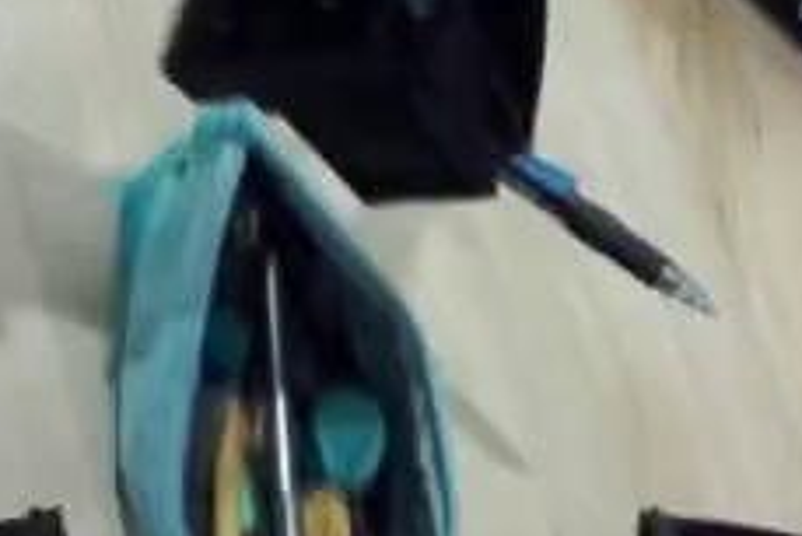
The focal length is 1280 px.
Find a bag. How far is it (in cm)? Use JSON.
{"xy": [225, 169], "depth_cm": 44.3}
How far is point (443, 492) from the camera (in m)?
0.435
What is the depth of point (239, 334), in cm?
49.0
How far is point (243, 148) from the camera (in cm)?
44.9
